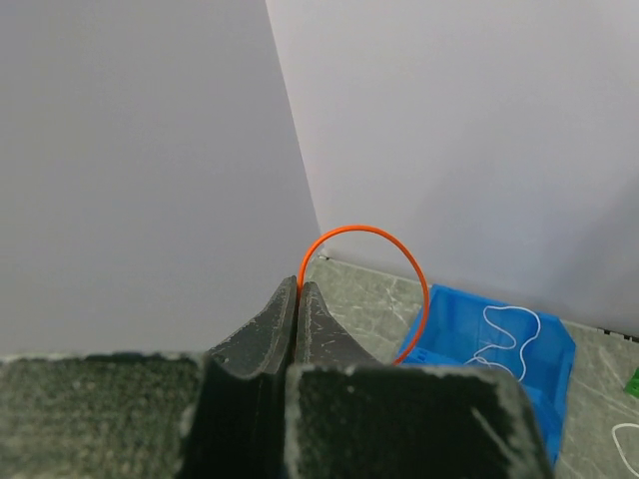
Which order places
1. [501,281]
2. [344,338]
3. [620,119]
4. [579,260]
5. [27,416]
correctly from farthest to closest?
[501,281]
[579,260]
[620,119]
[344,338]
[27,416]

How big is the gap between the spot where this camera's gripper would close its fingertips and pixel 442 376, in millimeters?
117

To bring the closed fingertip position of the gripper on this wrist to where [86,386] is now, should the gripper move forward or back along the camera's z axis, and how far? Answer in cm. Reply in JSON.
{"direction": "back", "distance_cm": 11.7}

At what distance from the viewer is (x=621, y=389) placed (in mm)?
618

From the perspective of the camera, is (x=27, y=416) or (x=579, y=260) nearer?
(x=27, y=416)

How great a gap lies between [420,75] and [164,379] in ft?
2.23

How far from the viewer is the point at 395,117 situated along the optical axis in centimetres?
69.3

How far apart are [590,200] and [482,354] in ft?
1.03

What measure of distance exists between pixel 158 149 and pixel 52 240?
19.1 centimetres

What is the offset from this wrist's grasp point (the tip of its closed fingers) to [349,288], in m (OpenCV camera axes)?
(0.079, 0.090, 0.751)

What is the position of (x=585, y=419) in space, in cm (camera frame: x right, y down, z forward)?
(41.1, 27.3, 59.4)

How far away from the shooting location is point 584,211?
623mm

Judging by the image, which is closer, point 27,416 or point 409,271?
point 27,416

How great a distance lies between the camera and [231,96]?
0.67 metres

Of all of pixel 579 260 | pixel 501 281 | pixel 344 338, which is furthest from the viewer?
pixel 501 281

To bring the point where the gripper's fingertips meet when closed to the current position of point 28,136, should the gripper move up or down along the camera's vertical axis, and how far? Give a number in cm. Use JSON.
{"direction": "up", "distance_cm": 13.8}

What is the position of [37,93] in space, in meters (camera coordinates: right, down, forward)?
(-0.317, -0.168, 0.436)

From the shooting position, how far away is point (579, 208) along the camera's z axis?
62.5 cm

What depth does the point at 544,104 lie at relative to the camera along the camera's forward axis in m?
0.56

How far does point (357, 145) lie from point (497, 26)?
313mm

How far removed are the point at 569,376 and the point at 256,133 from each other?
670 mm

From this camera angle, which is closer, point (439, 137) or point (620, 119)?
point (620, 119)

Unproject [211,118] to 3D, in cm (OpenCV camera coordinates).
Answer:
(-17.7, -20.5, 64.6)

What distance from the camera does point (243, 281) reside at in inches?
31.37

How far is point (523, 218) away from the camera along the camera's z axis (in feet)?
2.25

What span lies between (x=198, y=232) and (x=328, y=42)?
0.40m

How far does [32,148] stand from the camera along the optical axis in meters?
0.44
